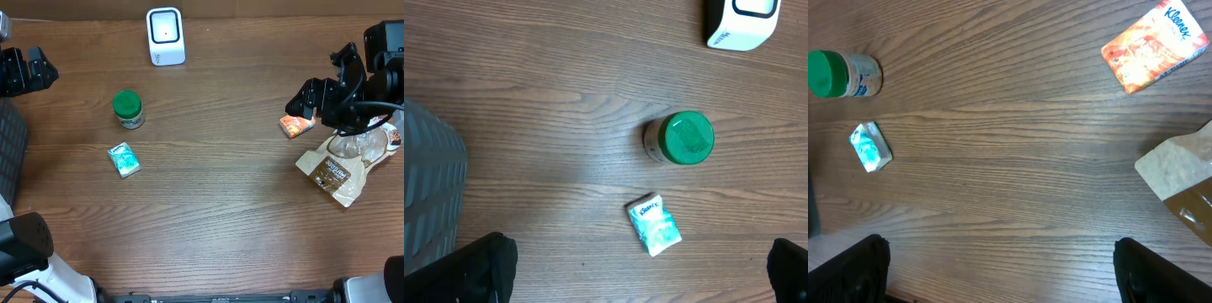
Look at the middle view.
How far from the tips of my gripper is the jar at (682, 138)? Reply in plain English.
Straight-line range from the fingertips to the jar at (682, 138): 238 mm.
